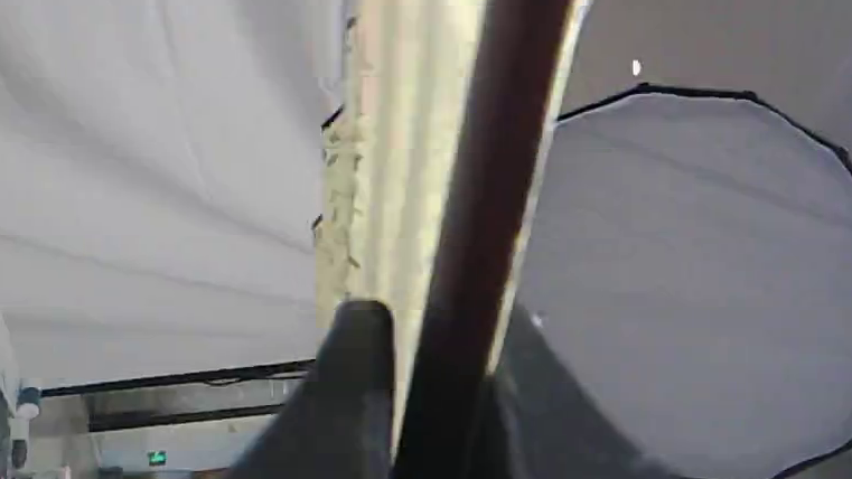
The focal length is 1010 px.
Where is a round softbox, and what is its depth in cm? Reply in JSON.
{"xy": [714, 290], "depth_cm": 214.6}
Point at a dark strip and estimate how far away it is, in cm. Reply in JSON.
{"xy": [236, 374], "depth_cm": 254.9}
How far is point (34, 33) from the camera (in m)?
1.44
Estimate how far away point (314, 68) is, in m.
1.67
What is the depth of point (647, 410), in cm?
205.0
